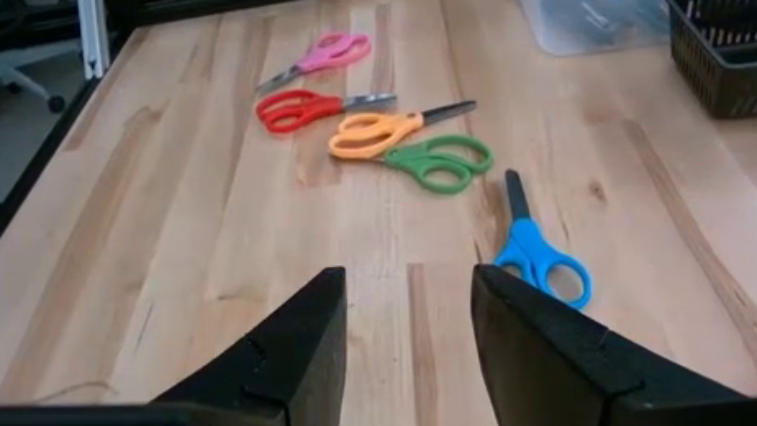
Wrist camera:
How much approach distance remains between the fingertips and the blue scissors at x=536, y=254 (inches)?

7.5 inches.

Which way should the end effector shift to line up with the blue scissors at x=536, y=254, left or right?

Right.

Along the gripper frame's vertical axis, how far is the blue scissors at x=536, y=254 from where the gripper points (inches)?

Down: 3.3 inches.

